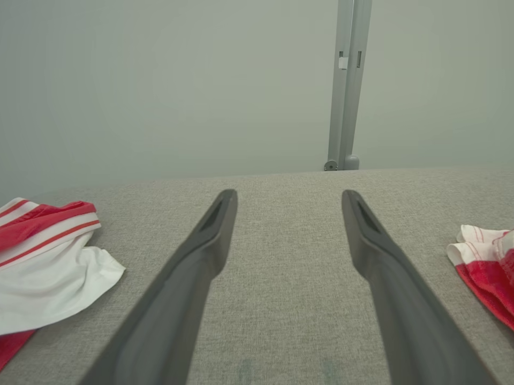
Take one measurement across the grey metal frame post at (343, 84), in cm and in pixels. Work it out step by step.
Real size: about 7.1 cm
Edge pixels: (332, 84), (361, 86)
Size in pixels = sqrt((361 - 332)^2 + (86 - 84)^2) = 29 px
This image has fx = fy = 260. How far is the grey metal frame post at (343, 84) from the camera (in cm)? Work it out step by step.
Distance = focal length * real size / size in pixels = 260 * 7.1 / 29 = 63.7 cm
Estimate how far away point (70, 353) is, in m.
0.16
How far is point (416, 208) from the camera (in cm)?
28.6
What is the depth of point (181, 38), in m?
0.53
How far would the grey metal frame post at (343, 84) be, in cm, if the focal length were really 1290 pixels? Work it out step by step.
Distance = focal length * real size / size in pixels = 1290 * 7.1 / 29 = 315.8 cm
